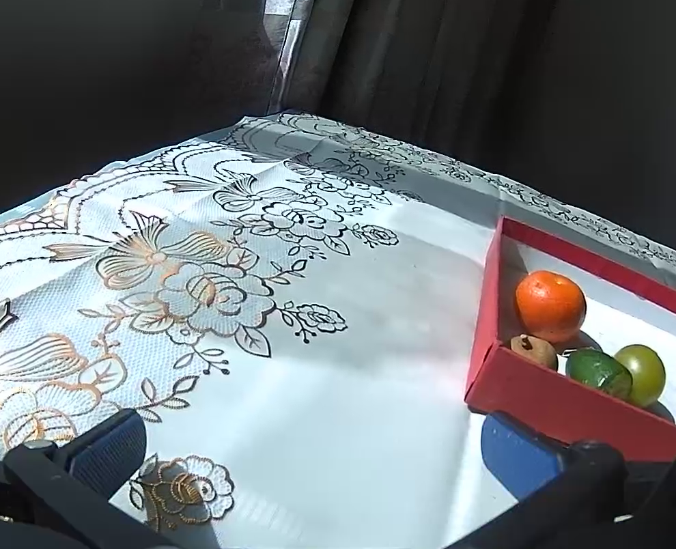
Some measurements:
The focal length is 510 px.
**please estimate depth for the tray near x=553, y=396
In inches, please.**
7.9 inches

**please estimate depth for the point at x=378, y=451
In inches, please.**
7.2 inches

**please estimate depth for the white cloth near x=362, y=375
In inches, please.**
8.7 inches

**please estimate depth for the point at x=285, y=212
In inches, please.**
13.8 inches

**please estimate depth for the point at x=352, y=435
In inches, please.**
7.4 inches

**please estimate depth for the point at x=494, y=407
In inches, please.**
8.4 inches

